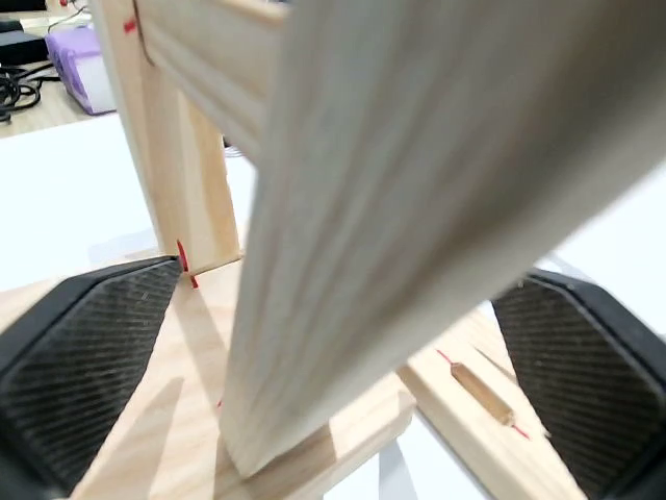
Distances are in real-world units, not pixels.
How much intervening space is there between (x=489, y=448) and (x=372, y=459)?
0.160ft

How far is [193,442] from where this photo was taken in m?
0.114

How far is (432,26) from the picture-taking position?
0.033 meters

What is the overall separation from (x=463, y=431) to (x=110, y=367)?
0.441 feet

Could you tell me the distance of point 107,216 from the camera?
0.240 meters

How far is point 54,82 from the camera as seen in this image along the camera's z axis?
444mm

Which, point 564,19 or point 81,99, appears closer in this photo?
point 564,19

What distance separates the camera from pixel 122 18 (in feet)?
0.341

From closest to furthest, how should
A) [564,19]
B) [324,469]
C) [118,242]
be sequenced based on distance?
1. [564,19]
2. [324,469]
3. [118,242]

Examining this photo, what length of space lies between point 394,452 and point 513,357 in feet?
0.292

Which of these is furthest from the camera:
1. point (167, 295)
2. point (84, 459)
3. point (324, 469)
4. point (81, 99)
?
point (81, 99)

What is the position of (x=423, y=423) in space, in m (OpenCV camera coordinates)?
(0.044, 0.079, 0.151)

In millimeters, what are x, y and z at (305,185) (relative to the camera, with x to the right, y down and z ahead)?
(-4, -10, 45)

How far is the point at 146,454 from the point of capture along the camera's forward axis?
11.0cm

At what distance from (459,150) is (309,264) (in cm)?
2.6

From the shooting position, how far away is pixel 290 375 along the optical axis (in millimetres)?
66

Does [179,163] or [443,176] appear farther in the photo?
[179,163]

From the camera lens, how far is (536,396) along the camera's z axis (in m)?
0.071

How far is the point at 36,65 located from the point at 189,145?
1.966 feet

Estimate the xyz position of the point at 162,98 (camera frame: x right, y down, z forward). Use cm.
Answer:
(-6.5, -6.2, 12.3)

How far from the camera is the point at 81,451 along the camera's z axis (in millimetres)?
59

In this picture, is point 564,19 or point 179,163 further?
point 179,163

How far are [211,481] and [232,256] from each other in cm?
11.2
